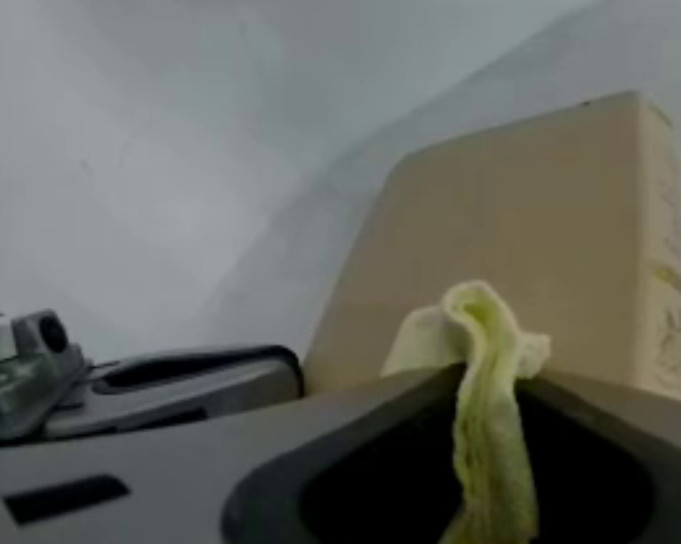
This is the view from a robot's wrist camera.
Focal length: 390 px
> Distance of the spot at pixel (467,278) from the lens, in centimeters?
~15.4 cm.
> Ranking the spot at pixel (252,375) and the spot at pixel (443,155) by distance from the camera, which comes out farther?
The spot at pixel (443,155).
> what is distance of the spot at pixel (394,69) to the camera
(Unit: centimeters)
~34.4 cm.
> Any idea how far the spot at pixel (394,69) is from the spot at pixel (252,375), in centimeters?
~29.6 cm.
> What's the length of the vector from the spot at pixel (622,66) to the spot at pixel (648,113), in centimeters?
~11.8 cm.
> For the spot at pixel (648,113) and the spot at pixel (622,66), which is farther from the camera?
The spot at pixel (622,66).
